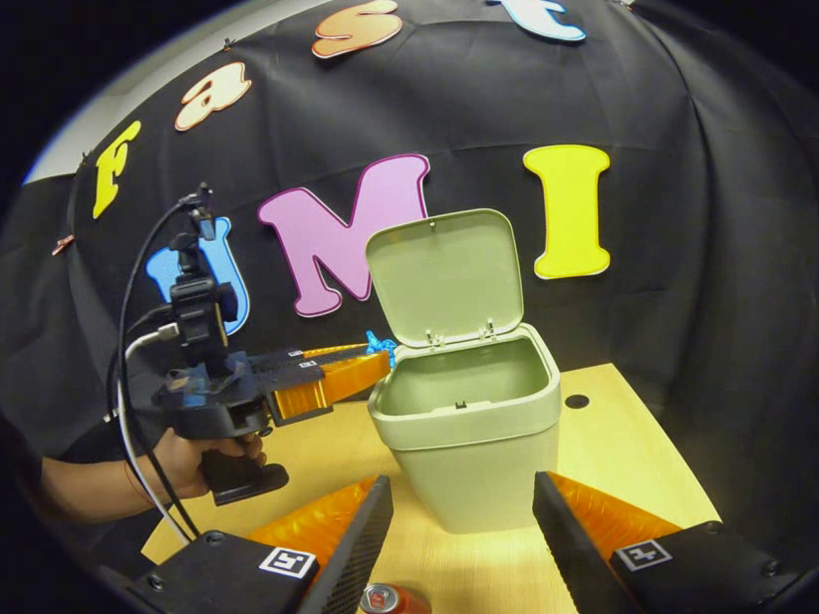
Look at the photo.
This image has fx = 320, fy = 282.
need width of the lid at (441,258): 18 cm
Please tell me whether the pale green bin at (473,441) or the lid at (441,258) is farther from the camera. The lid
